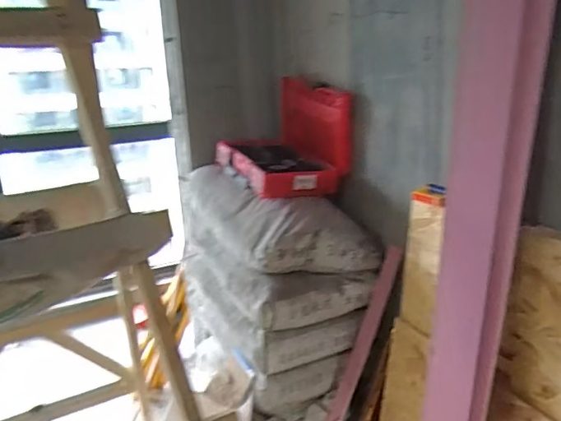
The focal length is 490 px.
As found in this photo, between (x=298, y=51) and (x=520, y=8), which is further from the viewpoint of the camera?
(x=298, y=51)

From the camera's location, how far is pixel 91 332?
1308 mm

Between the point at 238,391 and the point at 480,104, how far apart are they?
97.3 cm

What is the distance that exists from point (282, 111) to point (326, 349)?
0.87m

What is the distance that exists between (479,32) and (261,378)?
0.97 m

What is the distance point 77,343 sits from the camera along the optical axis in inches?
51.22

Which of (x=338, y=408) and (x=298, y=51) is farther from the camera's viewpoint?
(x=298, y=51)

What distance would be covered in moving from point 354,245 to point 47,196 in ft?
2.56

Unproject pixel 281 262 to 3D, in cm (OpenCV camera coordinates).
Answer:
(0.3, 13.2, 123.2)

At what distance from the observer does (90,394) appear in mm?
1329

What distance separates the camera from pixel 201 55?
1.69m

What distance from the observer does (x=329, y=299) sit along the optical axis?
1302 mm

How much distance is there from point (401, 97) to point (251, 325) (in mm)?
720

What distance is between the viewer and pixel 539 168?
923 millimetres

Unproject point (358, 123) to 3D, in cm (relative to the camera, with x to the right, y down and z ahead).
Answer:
(22.6, -25.2, 141.1)

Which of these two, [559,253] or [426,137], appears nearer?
[559,253]

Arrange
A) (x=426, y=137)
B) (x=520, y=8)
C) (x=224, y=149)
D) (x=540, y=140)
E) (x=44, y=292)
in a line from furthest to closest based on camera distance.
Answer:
(x=224, y=149), (x=426, y=137), (x=540, y=140), (x=520, y=8), (x=44, y=292)

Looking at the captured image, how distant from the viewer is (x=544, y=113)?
2.925ft

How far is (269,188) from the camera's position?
1417mm

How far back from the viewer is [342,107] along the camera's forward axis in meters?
1.45

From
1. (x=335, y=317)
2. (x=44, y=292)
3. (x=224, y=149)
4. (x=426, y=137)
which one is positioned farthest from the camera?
(x=224, y=149)

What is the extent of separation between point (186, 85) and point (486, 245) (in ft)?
3.89

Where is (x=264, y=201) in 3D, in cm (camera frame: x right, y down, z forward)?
(-4.8, -2.6, 144.3)
